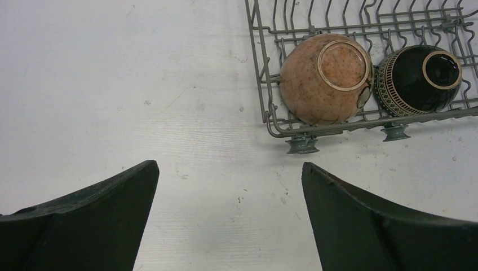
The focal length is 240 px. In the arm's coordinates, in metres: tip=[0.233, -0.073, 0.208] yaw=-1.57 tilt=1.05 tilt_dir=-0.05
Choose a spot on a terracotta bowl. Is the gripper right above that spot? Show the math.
Terracotta bowl: at (326, 84)
Where the gripper would land: (223, 173)
Offset right in the image ≈ 0.120 m
Offset up in the image ≈ 0.104 m
Image right, in the arm's axes = (cos(yaw), sin(yaw)) = (cos(-1.57), sin(-1.57)) = (0.001, -1.000)
Image up, in the arm's axes = (-sin(yaw), cos(yaw)) = (1.000, 0.001)
Move = offset right * image right + offset up * image up = 0.120 * (0.001, -1.000) + 0.104 * (1.000, 0.001) = (0.104, -0.120) m
New position = tip + move = (0.233, -0.073) + (0.104, -0.120) = (0.337, -0.193) m
Length of the move = sqrt(0.104^2 + (-0.120)^2) = 0.159 m
Lined up (within 0.02 m)? 0.159 >= 0.02, so no
